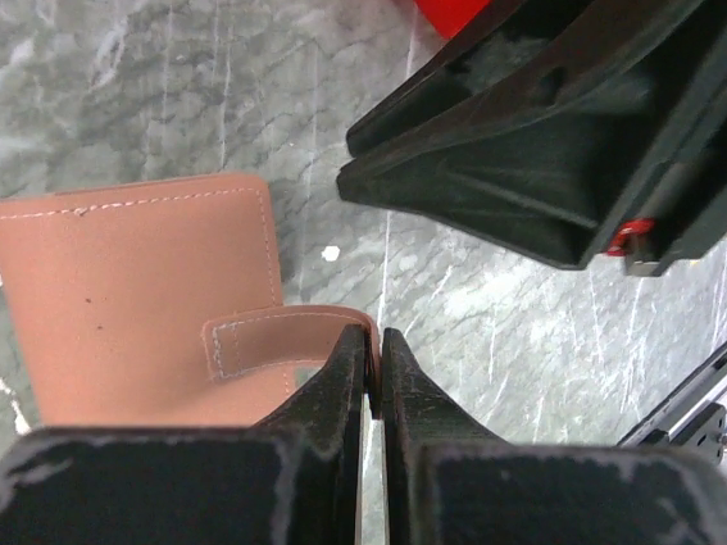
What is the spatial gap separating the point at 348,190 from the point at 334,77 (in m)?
0.057

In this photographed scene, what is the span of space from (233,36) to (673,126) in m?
0.138

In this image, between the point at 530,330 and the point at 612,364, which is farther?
the point at 612,364

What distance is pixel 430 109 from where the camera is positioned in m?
0.141

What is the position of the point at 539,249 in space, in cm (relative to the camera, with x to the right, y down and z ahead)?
(5.3, -0.7, 14.8)

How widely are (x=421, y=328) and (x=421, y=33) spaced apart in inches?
5.12

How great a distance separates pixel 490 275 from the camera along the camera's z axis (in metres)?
0.257

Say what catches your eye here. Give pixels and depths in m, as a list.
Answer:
- tan-brown card holder [125,298]: 0.144 m

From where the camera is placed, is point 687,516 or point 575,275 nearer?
point 687,516

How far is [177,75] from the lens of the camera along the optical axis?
16.3 centimetres

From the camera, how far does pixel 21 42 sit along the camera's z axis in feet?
0.461

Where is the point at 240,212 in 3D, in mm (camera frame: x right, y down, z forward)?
(-38, -19, 156)

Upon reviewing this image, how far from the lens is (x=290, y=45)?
18.0cm

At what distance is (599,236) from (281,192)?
112mm

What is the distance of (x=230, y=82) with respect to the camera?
0.564 feet

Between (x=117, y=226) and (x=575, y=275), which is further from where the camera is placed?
(x=575, y=275)

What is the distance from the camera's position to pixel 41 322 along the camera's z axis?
140mm

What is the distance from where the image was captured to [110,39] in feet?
0.496
